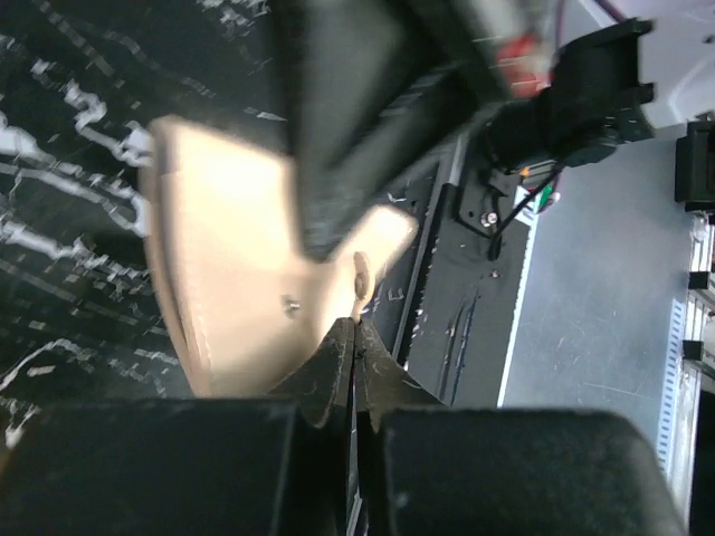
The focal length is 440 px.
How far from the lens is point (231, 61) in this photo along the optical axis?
29.9 centimetres

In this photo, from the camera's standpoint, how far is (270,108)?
31.3cm

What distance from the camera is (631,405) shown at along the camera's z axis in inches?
22.15

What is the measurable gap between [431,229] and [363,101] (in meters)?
0.276

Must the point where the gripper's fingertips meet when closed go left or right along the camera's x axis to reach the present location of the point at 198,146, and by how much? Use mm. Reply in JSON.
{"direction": "left", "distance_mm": 43}

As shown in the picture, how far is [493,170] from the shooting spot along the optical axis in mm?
421

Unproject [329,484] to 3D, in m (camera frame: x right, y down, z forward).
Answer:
(-0.004, 0.027, 0.055)

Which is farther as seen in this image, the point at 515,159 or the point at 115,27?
the point at 515,159

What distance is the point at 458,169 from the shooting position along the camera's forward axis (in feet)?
1.335

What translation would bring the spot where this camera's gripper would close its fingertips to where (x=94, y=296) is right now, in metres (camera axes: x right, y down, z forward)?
(-0.150, -0.005, 0.099)

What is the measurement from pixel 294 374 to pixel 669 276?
72.5 centimetres

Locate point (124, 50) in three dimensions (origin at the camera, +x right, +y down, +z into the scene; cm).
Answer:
(-14.3, -13.5, 26.3)

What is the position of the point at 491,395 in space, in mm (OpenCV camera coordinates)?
(126, 119, 416)

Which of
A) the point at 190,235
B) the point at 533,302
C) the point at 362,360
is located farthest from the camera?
the point at 533,302

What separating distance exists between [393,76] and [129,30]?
8.72 inches

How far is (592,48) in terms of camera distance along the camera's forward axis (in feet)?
1.044

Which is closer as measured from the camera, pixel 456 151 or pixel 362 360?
pixel 362 360

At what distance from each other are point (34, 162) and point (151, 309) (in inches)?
4.00

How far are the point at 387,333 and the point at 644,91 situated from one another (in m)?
0.254

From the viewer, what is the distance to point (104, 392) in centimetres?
24.8

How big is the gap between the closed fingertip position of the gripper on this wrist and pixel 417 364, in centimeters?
23.7

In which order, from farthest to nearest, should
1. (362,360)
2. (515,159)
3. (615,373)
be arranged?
(615,373) → (515,159) → (362,360)

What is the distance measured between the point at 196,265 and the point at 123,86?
197 mm

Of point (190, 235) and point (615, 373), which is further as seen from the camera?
point (615, 373)

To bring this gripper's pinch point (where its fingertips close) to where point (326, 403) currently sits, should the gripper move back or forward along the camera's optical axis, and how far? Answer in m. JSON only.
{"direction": "back", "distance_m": 0.072}

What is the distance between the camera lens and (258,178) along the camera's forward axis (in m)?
0.135

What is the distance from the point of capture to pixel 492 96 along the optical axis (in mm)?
131
